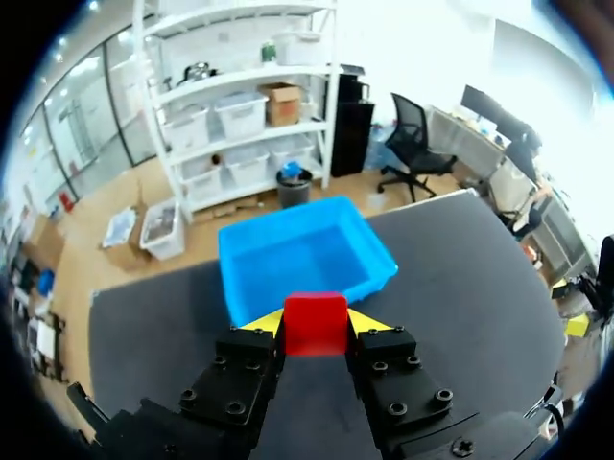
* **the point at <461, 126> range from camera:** 156 cm
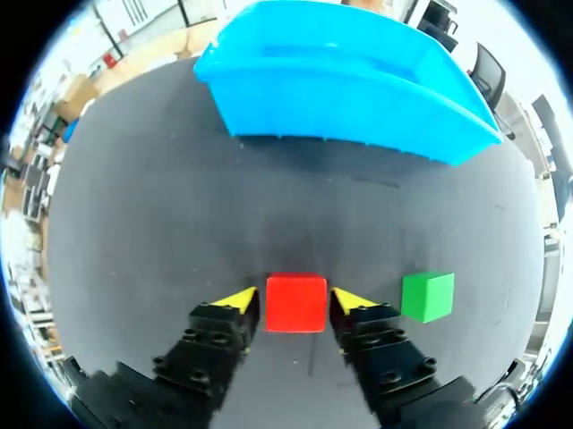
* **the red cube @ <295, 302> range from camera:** 9 cm
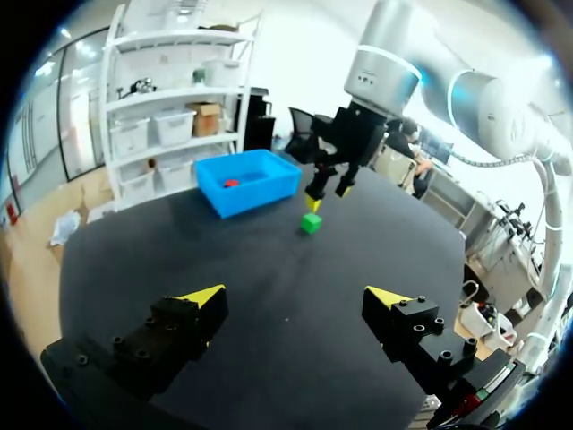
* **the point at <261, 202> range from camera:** 44 cm
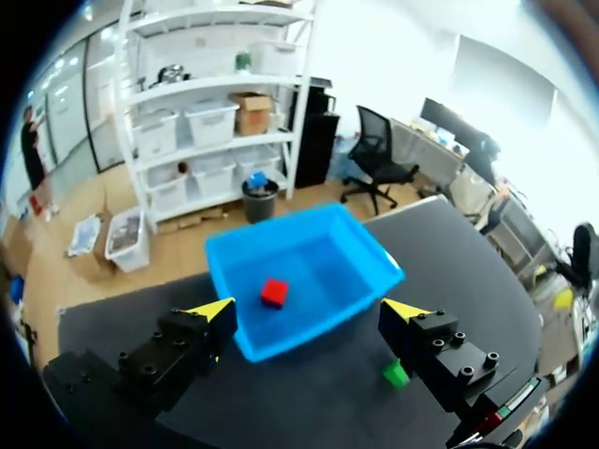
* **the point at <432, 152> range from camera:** 233 cm
